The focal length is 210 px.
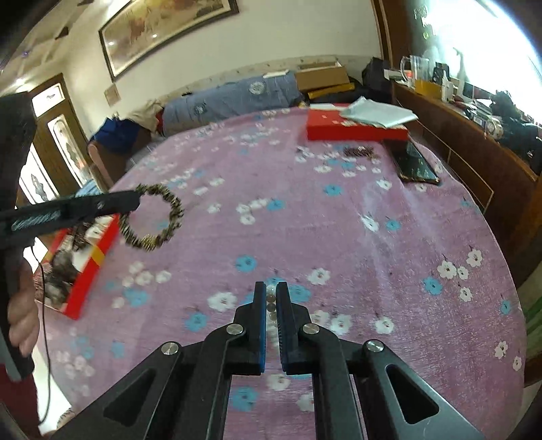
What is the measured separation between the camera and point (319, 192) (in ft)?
0.95

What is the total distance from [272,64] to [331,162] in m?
1.72

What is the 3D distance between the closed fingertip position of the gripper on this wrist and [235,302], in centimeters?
8.2

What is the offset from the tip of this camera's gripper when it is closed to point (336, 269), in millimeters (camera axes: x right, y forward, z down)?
(68, 71, 0)

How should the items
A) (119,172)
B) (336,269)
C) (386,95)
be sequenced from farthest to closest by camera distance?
(119,172) → (386,95) → (336,269)

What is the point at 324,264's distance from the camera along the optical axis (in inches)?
8.16

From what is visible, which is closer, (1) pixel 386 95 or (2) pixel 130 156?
(1) pixel 386 95

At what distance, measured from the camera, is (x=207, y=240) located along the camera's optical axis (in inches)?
10.59

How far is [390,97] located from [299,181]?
126.9 cm

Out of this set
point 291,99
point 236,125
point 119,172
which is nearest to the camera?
point 236,125

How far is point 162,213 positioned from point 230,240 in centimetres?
17.2

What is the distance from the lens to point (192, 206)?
334 millimetres

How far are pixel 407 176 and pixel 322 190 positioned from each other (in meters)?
0.15

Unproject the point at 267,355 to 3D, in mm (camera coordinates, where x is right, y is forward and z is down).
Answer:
(0, 155, 104)

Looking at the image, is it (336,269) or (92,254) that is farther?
(92,254)

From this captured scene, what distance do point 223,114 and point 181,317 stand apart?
1776 mm

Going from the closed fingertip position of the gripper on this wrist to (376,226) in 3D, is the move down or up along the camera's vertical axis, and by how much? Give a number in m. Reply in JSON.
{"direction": "up", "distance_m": 0.045}

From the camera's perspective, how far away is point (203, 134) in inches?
25.31

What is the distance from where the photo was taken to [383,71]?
2.842ft

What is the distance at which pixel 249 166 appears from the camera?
0.39 meters

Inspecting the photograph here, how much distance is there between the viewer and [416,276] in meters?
0.17

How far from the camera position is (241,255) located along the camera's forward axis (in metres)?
0.24

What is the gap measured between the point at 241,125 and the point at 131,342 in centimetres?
65.6

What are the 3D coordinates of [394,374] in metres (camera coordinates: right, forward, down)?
(0.042, 0.048, 0.047)

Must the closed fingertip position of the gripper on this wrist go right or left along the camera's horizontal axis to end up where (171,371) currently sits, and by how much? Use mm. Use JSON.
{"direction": "left", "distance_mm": 31}

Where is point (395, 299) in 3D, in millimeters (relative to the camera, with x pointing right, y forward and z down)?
(119, 161, 62)
